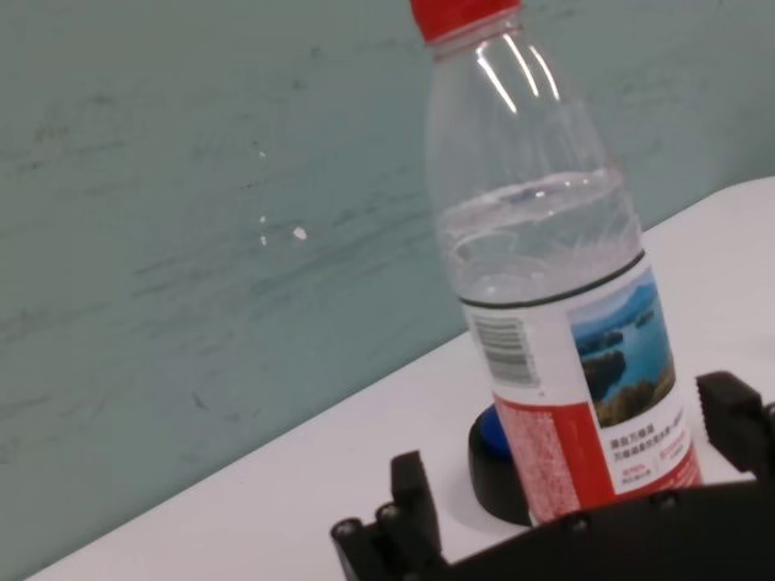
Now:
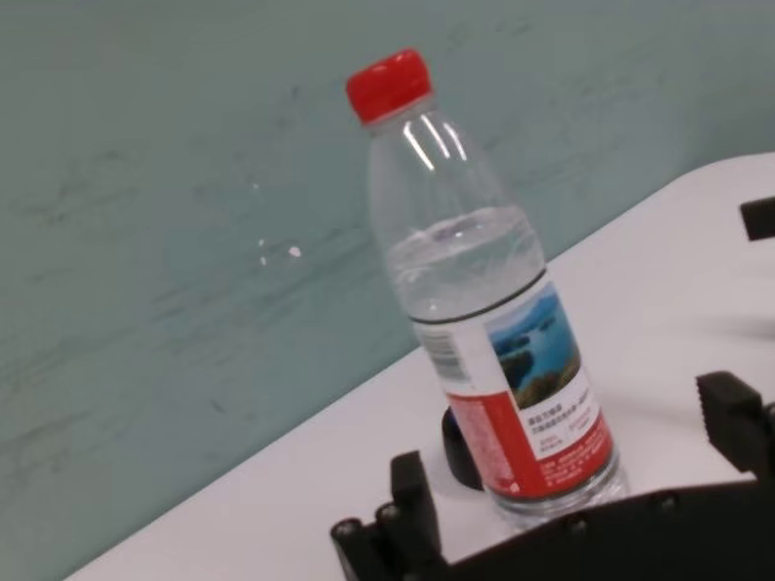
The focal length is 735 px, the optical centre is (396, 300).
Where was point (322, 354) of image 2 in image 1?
[322, 352]
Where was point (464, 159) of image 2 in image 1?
[558, 99]
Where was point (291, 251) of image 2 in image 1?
[296, 232]
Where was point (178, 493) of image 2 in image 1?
[147, 501]
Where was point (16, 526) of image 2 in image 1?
out of view
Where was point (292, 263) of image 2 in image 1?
[296, 246]
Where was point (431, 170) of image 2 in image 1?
[513, 111]
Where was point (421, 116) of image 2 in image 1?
[504, 35]
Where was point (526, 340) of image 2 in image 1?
[618, 338]
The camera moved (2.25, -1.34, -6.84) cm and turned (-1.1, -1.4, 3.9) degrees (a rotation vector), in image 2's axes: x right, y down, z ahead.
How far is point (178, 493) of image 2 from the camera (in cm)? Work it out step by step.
In image 1: (147, 501)
Lens distortion: small
Corrected for the turn = (147, 501) rotated by (1.1, 1.4, -3.9) degrees = (182, 500)
Disparity in y = 500 - 493 = 7 px, too small to triangulate
Depth ≈ 54.7 cm
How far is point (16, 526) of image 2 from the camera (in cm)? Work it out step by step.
In image 1: out of view, so can't triangulate
Depth ≈ 49.4 cm
